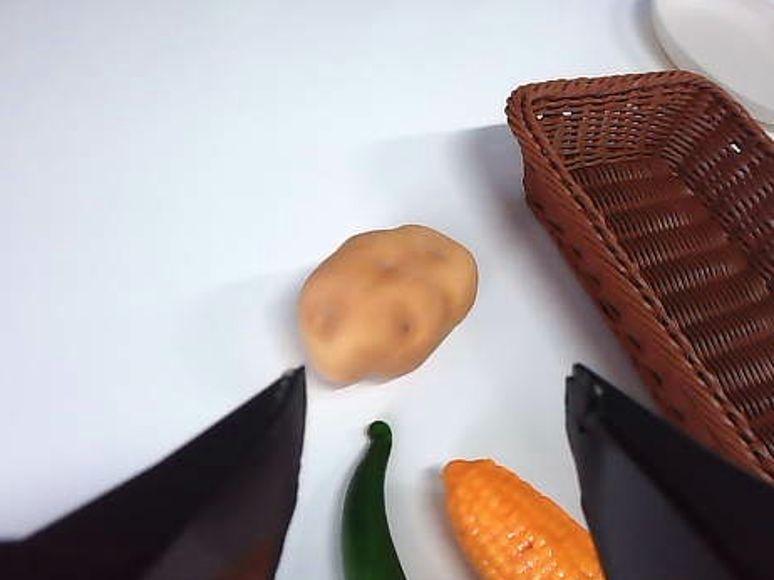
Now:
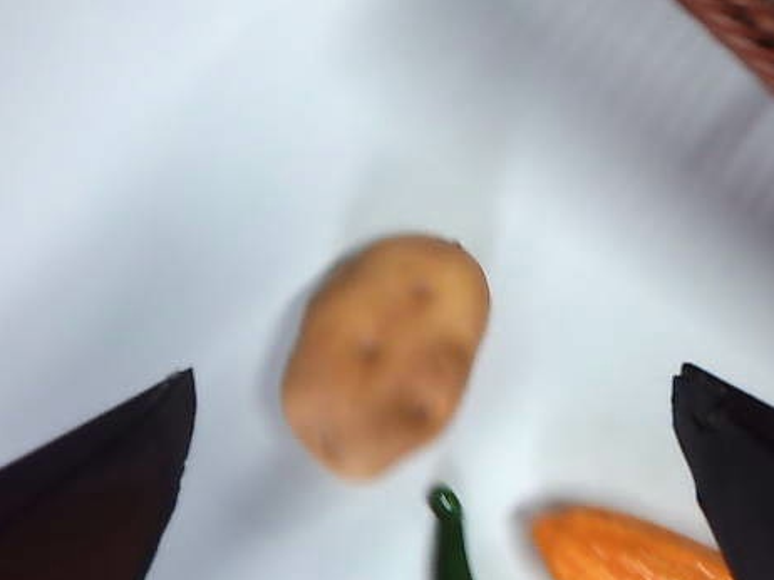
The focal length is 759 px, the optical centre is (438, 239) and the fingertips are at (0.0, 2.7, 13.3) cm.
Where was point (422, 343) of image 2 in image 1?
[426, 282]
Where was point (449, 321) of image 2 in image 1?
[449, 278]
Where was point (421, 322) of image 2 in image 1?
[429, 270]
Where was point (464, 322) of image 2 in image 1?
[459, 284]
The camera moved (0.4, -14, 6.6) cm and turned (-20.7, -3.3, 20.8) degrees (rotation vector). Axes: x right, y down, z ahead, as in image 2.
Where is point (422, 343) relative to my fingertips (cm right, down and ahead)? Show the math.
In image 1: (426, 282)
Lens distortion: small
With the camera's turn undone = (426, 282) rotated by (20.7, 3.3, -20.8) degrees = (435, 0)
Shift in y = 0 - 343 = -343 px
Pixels from centre = 0 - 239 = -239 px
Depth = (focal length * move down - pixels from centre * move ahead) / shift = (759 * (-14) - (-239) * 6.6) / (-343) = (-10626 - (-1577.4)) / (-343) = -9048.6 / (-343) = 26.4 cm
Right of the camera = (x - centre x) * depth / focal length = (422 - 438) * 26.4 / 759 = -0.6 cm
Down from the camera = (y - centre y) * depth / focal length = (343 - 239) * 26.4 / 759 = 3.6 cm
Offset = (right, down, depth) - fingertips = (-0.6, 3.6, 26.4) - (0.0, 2.7, 13.3) = (-0.6, 0.9, 13.1) cm
Between the fingers? no
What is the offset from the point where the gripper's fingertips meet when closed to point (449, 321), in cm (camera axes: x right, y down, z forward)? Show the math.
In image 1: (449, 278)
Lens distortion: small
With the camera's turn undone = (449, 278) rotated by (20.7, 3.3, -20.8) degrees = (456, -13)
Shift in y = -13 - 321 = -334 px
Pixels from centre = -13 - 239 = -252 px
Depth = (focal length * move down - pixels from centre * move ahead) / shift = (759 * (-14) - (-252) * 6.6) / (-334) = (-10626 - (-1663.2)) / (-334) = -8962.8 / (-334) = 26.8 cm
Right of the camera = (x - centre x) * depth / focal length = (449 - 438) * 26.8 / 759 = 0.4 cm
Down from the camera = (y - centre y) * depth / focal length = (321 - 239) * 26.8 / 759 = 2.9 cm
Offset = (right, down, depth) - fingertips = (0.4, 2.9, 26.8) - (0.0, 2.7, 13.3) = (0.4, 0.2, 13.5) cm
Between the fingers? no
